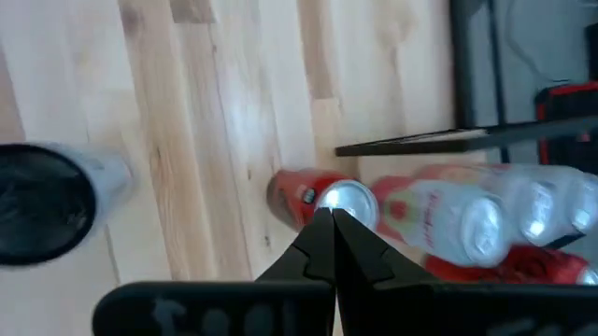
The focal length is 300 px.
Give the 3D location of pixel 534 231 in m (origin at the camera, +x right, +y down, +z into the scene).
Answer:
(0.198, 0.053, 0.256)

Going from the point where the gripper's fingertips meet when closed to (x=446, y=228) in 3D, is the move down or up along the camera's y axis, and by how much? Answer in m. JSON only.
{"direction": "down", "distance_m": 0.026}

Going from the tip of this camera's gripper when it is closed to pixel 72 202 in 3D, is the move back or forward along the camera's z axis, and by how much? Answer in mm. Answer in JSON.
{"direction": "forward", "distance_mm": 29}

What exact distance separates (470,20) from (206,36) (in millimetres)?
350

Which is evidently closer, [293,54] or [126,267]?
[126,267]

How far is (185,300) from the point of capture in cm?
3.4

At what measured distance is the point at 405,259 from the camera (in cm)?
6.8

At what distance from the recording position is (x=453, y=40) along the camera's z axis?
42.6 centimetres

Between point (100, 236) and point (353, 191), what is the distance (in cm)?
23.2

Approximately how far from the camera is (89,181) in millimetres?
140

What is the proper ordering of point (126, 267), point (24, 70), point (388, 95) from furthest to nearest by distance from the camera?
1. point (388, 95)
2. point (126, 267)
3. point (24, 70)

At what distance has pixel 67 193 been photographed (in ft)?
0.451

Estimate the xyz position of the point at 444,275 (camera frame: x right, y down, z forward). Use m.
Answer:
(0.155, 0.117, 0.331)

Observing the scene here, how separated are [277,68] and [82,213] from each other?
9.53 inches

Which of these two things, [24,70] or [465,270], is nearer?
[24,70]

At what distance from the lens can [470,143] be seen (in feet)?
0.622

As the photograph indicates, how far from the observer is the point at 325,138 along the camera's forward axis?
0.361 metres

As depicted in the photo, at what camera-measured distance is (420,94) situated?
0.413 metres

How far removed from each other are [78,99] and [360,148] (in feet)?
0.863

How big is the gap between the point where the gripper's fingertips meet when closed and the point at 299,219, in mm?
154

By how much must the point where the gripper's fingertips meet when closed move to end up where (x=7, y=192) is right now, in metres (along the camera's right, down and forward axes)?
(-0.137, -0.008, 0.020)

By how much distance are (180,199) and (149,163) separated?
4.5 cm

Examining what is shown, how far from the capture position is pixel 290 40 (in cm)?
33.2

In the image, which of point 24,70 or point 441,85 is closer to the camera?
point 24,70

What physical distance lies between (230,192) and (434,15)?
35.7 centimetres

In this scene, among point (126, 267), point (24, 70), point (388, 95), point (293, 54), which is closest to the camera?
point (24, 70)

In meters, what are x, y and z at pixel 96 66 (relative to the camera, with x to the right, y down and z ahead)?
(-0.181, -0.090, 0.264)
